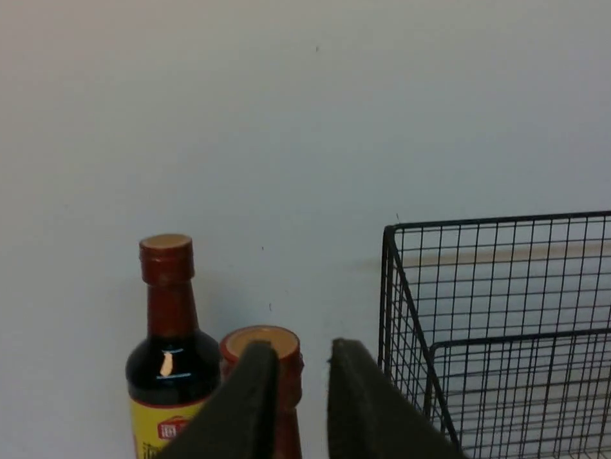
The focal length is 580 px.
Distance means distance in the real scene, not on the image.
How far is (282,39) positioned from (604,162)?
264 millimetres

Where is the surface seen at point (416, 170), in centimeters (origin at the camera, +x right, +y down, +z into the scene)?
(8.3, -4.4, 43.7)

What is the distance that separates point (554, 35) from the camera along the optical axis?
0.42 metres

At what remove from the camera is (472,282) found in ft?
1.53

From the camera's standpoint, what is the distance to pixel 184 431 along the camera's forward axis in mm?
80

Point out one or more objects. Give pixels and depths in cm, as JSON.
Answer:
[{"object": "rack", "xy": [523, 320], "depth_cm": 48.1}]

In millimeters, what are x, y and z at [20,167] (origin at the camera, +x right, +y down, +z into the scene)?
(-197, -43, 401)

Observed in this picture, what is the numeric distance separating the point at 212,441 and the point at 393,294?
344 mm

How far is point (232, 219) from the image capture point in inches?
16.87

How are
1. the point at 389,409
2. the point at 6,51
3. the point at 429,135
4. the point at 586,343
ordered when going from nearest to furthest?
1. the point at 389,409
2. the point at 6,51
3. the point at 429,135
4. the point at 586,343

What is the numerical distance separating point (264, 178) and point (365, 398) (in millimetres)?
342

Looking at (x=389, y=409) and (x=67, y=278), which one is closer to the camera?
(x=389, y=409)

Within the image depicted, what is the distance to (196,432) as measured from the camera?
8.0 cm

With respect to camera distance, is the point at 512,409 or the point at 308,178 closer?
the point at 308,178

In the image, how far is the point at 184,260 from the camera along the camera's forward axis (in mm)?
345

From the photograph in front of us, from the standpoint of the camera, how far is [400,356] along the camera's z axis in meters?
0.43

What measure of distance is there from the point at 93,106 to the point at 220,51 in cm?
9.4

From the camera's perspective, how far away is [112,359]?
450 mm
